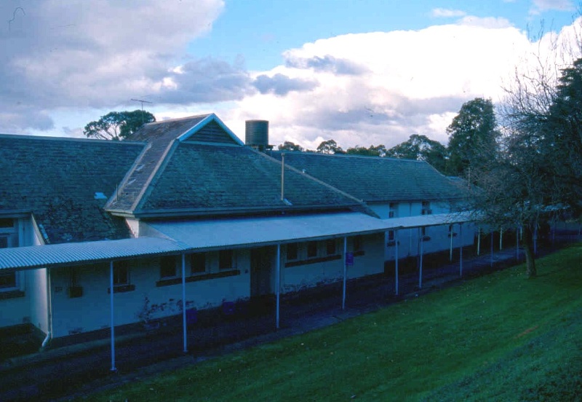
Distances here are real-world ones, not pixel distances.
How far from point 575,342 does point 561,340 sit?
568 mm

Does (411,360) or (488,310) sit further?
(488,310)

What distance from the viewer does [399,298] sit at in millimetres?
16812

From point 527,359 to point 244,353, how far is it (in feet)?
21.0

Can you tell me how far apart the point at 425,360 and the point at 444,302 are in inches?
237

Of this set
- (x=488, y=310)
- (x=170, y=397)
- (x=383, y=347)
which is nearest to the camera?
(x=170, y=397)

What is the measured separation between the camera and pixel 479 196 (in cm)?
1747

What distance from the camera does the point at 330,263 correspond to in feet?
62.2

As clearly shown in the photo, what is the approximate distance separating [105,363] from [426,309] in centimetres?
958

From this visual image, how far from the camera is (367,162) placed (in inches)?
1166

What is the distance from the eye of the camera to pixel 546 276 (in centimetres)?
1834

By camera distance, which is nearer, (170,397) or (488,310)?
(170,397)

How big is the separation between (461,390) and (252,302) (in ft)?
33.1

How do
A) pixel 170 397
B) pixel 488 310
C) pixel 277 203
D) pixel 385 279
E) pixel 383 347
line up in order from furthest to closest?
pixel 385 279
pixel 277 203
pixel 488 310
pixel 383 347
pixel 170 397

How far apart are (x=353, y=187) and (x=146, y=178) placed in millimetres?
12466

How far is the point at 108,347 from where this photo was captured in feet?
39.6

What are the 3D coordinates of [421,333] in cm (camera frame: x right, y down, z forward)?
(342, 348, 1201)

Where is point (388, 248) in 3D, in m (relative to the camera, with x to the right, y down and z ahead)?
(5.24, 2.55, 24.53)

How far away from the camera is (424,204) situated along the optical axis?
28.1m

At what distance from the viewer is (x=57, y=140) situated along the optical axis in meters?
16.7

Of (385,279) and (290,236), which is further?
(385,279)

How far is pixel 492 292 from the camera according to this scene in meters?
16.5

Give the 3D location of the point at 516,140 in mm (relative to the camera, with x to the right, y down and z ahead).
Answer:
(7172, -1935, 14594)
